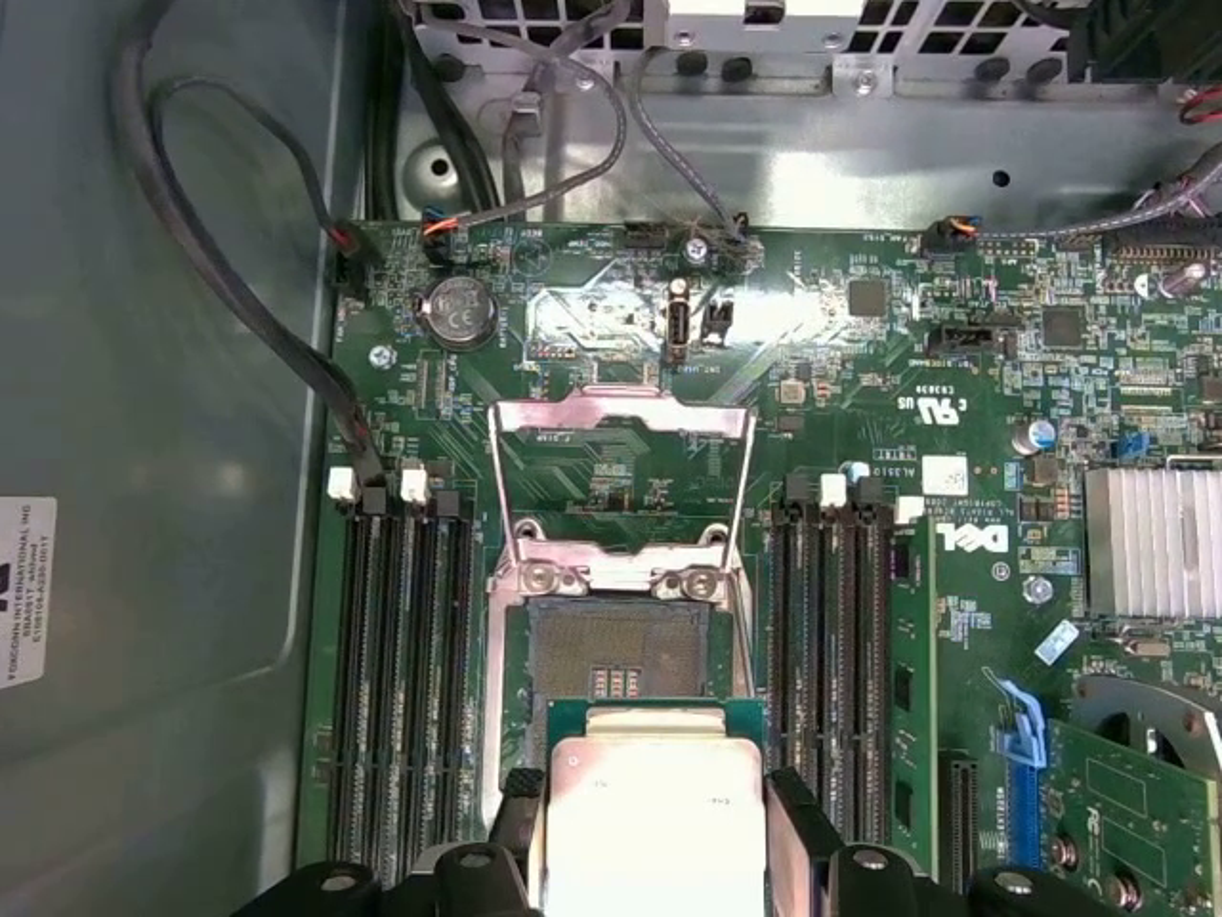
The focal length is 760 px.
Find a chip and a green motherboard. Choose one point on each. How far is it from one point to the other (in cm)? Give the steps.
Chip: at (867, 295), depth ≈ 22.8 cm
Green motherboard: at (892, 495), depth ≈ 21.8 cm
Difference in the image plane ≈ 6.0 cm
Depth difference = 22.8 − 21.8 = 1.0 cm
Total distance = √(difference in the image plane² + depth difference²) = √(6.0² + 1.0²) = 6.1 cm
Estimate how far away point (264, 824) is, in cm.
20.9
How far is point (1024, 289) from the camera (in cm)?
22.7
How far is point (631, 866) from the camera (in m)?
0.136
